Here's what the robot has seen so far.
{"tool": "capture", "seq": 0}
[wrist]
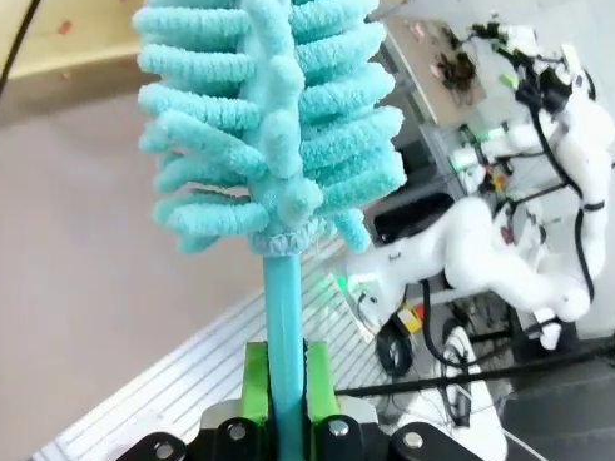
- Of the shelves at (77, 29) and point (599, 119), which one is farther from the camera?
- point (599, 119)
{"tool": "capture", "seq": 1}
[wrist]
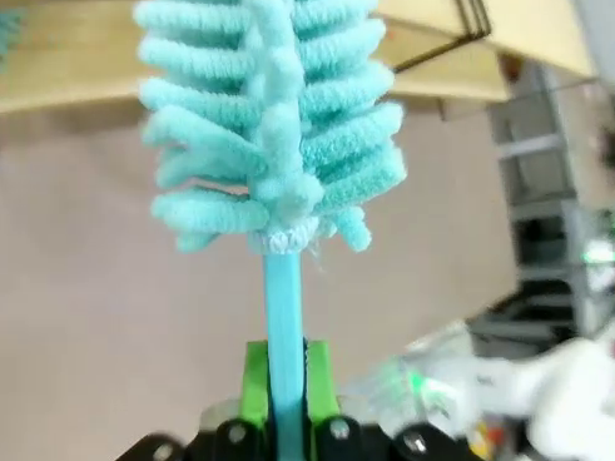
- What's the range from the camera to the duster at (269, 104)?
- about 0.098 meters
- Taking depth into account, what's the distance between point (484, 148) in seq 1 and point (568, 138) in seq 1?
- about 0.870 meters
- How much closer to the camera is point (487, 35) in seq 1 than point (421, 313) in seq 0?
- 0.908 meters
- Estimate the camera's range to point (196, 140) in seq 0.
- about 0.100 meters
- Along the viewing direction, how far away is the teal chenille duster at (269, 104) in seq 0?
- about 0.101 meters
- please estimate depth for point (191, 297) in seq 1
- about 0.557 meters
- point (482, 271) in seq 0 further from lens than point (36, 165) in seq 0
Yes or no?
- yes
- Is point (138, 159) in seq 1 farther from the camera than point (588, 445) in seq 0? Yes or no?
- no
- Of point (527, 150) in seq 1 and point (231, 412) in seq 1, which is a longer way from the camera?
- point (527, 150) in seq 1
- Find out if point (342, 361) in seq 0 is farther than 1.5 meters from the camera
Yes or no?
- no
